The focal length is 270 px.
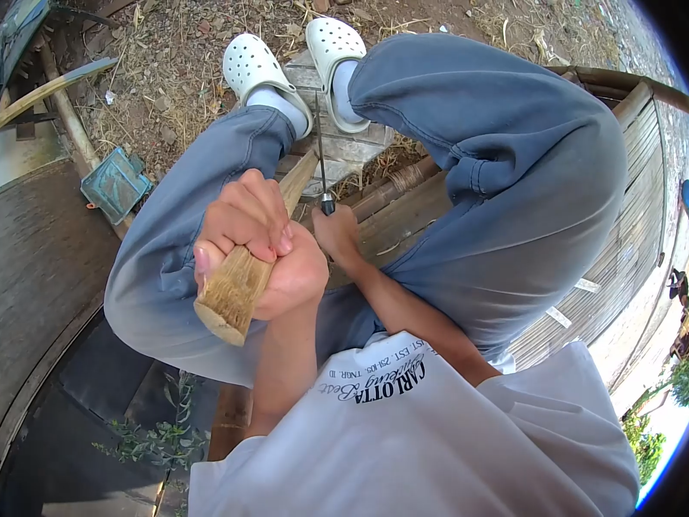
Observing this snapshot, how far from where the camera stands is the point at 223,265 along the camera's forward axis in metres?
0.107

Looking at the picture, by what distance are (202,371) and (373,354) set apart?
22.6cm

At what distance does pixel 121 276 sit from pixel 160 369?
900 mm

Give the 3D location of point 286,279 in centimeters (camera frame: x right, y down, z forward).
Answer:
(-3.0, 1.1, 13.6)

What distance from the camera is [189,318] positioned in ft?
0.840

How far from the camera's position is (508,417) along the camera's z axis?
0.469 feet

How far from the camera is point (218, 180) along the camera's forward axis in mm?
329

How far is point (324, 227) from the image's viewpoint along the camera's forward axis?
1.338 feet

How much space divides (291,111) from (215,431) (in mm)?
639

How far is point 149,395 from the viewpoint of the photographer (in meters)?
0.722

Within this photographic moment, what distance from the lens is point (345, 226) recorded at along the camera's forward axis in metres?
0.409

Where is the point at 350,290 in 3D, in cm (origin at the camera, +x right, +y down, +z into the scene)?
(1.0, 4.8, 39.5)

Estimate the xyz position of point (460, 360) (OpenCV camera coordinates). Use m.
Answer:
(0.131, 0.112, 0.259)

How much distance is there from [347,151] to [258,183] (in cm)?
44.0

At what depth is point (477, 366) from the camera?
249 mm

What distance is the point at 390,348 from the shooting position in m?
0.298

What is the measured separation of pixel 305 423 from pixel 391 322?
0.167 m

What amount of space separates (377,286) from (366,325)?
6.5 cm
